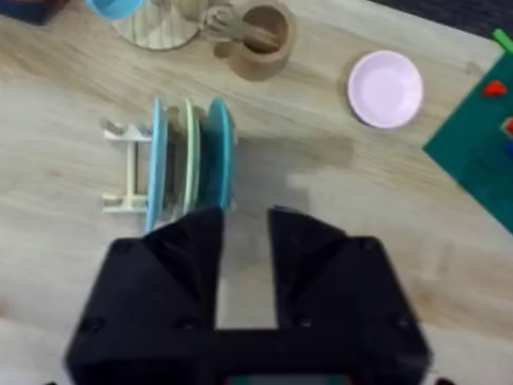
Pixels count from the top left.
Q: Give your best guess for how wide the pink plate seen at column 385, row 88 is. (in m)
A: approx. 0.080 meters
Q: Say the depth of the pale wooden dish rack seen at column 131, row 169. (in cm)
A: approx. 37.4 centimeters
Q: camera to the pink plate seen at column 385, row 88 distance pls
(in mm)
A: approx. 402 millimeters
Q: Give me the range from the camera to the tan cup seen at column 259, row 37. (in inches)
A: approx. 13.5 inches
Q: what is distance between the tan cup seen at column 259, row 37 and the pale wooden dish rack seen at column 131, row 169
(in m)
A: approx. 0.169 meters
